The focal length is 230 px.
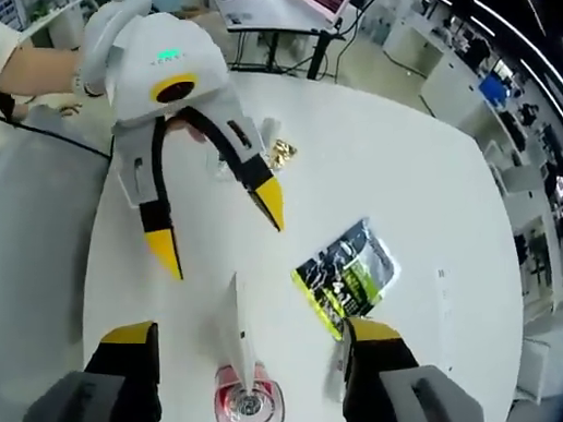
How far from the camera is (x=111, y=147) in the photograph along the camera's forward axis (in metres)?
0.32

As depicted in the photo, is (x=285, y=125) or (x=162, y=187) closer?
(x=162, y=187)

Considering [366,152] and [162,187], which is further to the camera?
[366,152]

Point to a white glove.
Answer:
(114,25)

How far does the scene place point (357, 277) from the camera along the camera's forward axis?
0.31 meters

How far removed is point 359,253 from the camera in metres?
0.33

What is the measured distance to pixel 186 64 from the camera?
90mm

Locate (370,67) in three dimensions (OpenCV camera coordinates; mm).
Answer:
(1107, -1700, 2215)

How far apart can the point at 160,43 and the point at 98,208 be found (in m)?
0.30

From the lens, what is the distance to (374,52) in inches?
100.83

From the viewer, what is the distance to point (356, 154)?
42.4 centimetres

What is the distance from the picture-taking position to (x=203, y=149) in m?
0.35

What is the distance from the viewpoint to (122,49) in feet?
0.24

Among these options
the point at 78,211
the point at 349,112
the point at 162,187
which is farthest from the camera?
the point at 349,112

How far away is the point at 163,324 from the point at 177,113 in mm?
238

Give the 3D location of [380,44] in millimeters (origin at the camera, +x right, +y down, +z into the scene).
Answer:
(1720, -2727, 2809)

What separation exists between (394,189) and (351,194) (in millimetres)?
108

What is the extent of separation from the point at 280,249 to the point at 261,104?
29.6 cm
